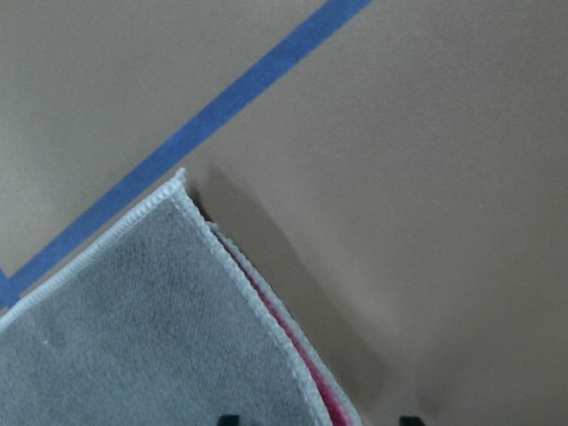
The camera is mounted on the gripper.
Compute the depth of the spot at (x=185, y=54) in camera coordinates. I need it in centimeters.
The camera is 16.3 cm from the spot at (x=185, y=54).
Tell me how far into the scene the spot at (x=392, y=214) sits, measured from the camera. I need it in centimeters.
About 14.9 cm from the camera.
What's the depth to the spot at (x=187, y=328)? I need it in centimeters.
Maybe 17.1 cm.
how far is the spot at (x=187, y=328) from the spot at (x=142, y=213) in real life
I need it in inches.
Close to 2.0 in.
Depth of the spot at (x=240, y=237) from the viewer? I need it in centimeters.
It's roughly 16.7 cm from the lens.
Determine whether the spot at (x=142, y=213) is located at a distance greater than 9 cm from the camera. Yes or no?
yes
